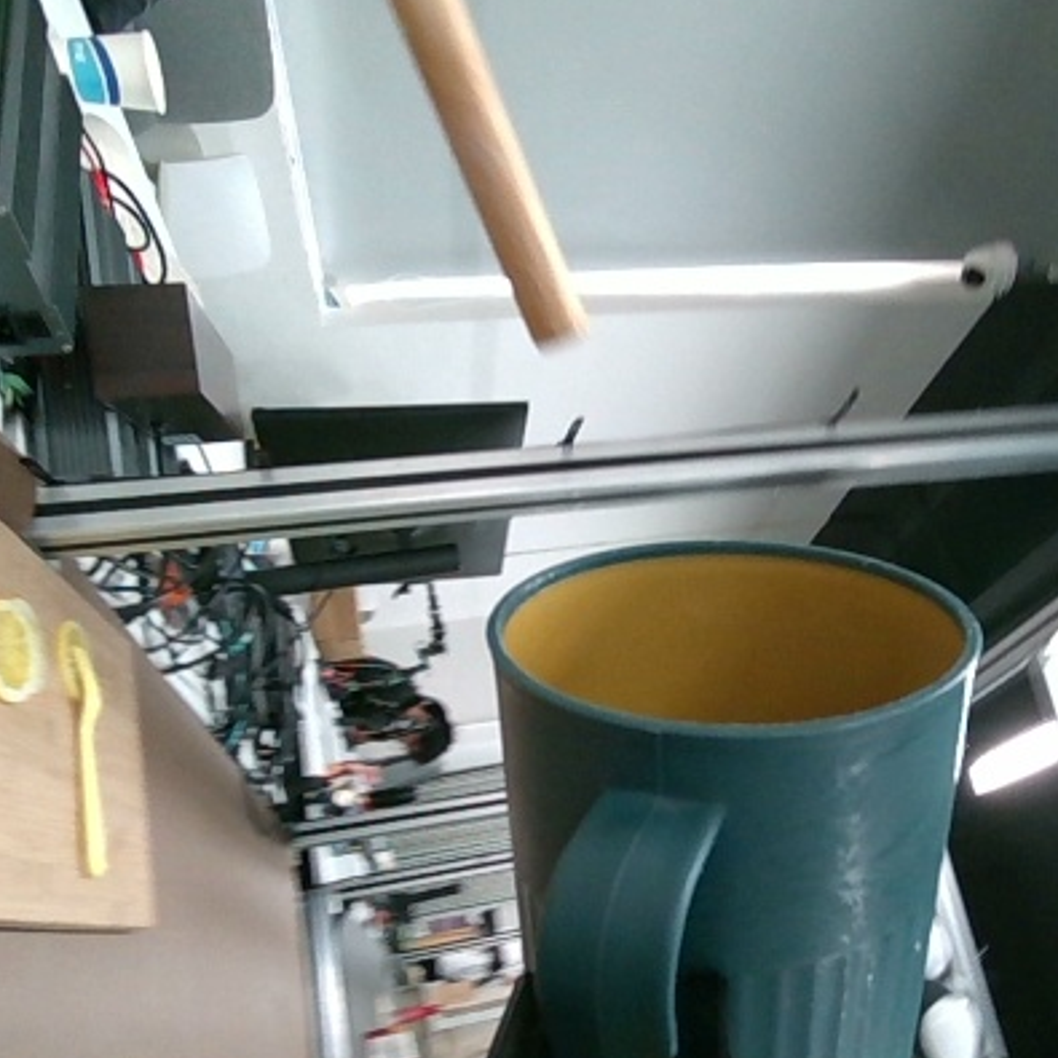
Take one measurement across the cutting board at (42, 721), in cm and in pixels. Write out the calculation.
Real size ≈ 23.8 cm
Endpoints: (39, 559), (47, 928)
Size in the image = √((47 - 39)² + (928 - 559)²) = 369 px
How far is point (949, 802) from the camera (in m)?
0.15
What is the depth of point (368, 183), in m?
2.78
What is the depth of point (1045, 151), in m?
3.38
